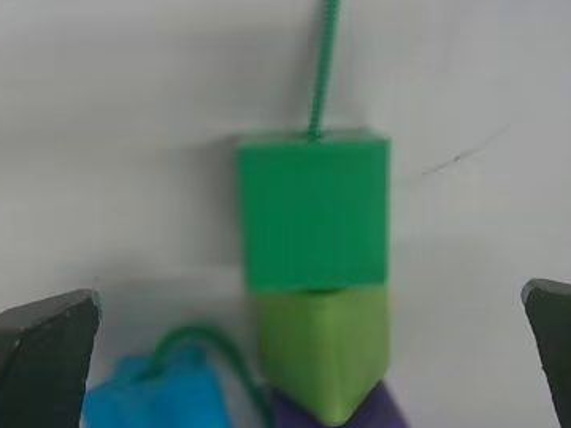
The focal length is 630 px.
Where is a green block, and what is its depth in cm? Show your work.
Location: (311, 194)
Edge pixels: (242, 214), (387, 208)
Size in pixels = sqrt((387 - 242)^2 + (214 - 208)^2) = 145 px
Physical size: about 2.7 cm
Distance = focal length * physical size / size in pixels = 630 * 2.7 / 145 = 11.7 cm
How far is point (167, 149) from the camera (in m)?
0.142
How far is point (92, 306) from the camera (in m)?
0.101
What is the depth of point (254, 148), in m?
0.112
